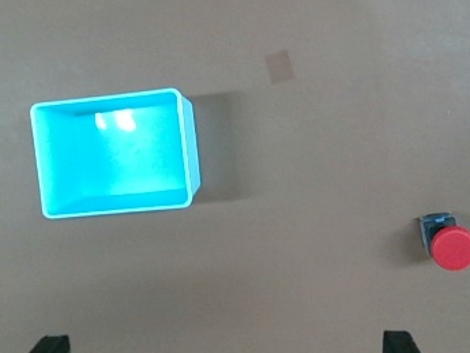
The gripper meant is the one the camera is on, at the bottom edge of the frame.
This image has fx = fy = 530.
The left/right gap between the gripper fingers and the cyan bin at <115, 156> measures 5.7 inches to the left.
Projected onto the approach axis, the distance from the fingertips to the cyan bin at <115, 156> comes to 15.5 inches.
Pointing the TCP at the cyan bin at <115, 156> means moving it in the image up.
